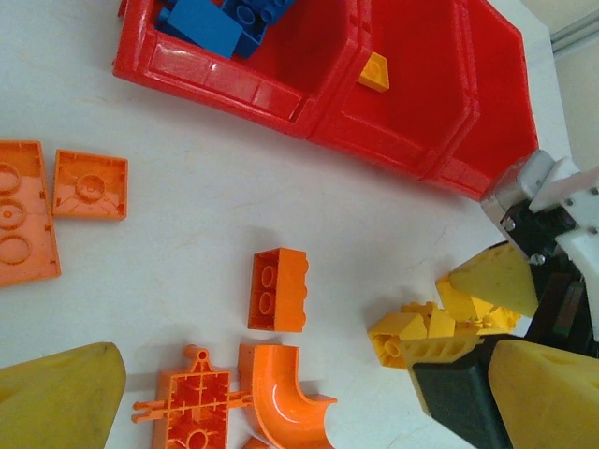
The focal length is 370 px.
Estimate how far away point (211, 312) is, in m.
0.22
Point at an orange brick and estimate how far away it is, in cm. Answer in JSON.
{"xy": [278, 291], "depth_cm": 20.9}
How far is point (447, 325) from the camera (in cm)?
29.5
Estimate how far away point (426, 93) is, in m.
0.31
